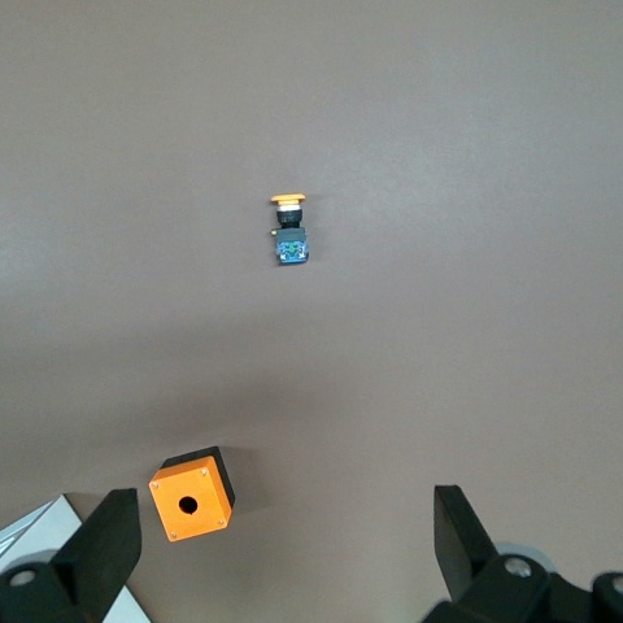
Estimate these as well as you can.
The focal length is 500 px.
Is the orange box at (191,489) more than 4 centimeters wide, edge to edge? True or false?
true
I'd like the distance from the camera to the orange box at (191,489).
Maybe 573 millimeters.
